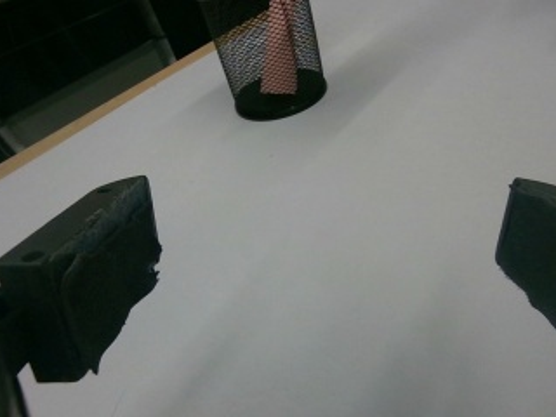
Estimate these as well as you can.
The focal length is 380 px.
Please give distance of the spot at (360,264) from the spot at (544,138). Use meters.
0.140 m
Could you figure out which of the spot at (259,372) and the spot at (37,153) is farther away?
the spot at (37,153)
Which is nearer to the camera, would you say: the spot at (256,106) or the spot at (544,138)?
the spot at (544,138)
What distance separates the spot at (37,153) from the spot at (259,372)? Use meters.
0.397 m
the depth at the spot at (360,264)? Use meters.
0.179 m
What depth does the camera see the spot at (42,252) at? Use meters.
0.067 m
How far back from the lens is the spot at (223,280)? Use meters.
0.195 m
